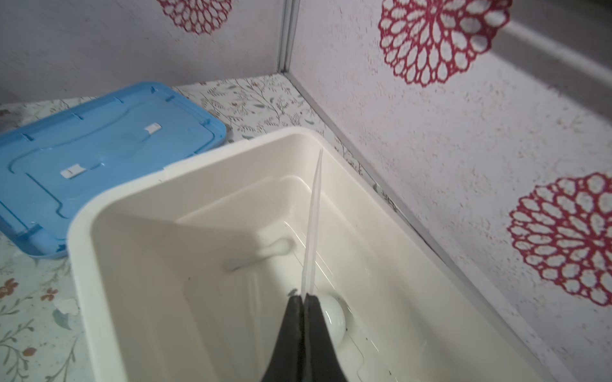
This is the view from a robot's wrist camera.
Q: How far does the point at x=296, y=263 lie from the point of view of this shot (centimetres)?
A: 34.2
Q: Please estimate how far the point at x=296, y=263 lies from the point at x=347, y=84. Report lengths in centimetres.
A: 41.5
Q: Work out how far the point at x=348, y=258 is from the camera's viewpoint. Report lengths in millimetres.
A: 291
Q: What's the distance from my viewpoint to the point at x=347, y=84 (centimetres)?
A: 52.7
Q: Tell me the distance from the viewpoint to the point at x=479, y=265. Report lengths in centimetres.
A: 40.7
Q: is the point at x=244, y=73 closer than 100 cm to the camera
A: Yes
